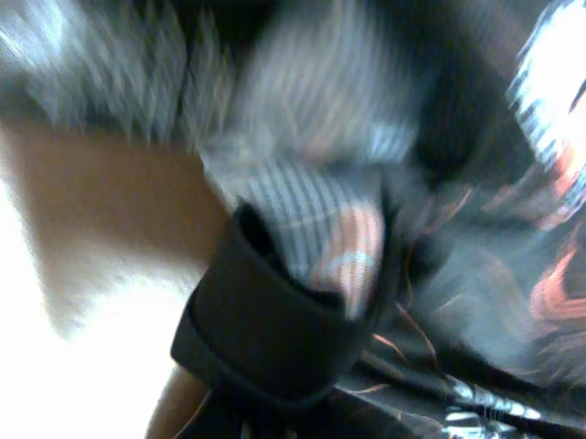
Query: Of the two, the point at column 78, row 285 and the point at column 305, row 410, which is closest to the camera? Answer in a sentence.
Result: That's the point at column 305, row 410.
Query: How far is the point at column 249, row 177 from me, looking through this camera (millimeters)? Answer in a sentence.
Result: It's roughly 91 mm from the lens.
Query: How far is the point at column 249, row 177 located from the point at column 78, row 285 (millimeters)? Tell me briefly.
Result: Roughly 50 mm in a straight line.
Query: please estimate depth for the point at column 47, row 216
Give it in millimeters. Answer in a sentence.
Result: The camera is 85 mm from the point at column 47, row 216.
Query: How far is the point at column 305, row 410 located from the point at column 298, row 39 (millimeters)? Tell me briefly.
Result: Approximately 75 mm.
Query: If you stretched a string from the point at column 47, row 216 straight to the point at column 56, row 421, how long would it be (millimeters)? Tell me briefly.
Result: ~60 mm
Query: From this vantage point, how far off is the point at column 298, row 39 (millimeters)? Tell me briefly.
Result: About 88 mm from the camera.
Query: depth from camera for the point at column 56, row 421
Give it in millimeters. Tell me briefly.
Result: Estimated at 103 mm.
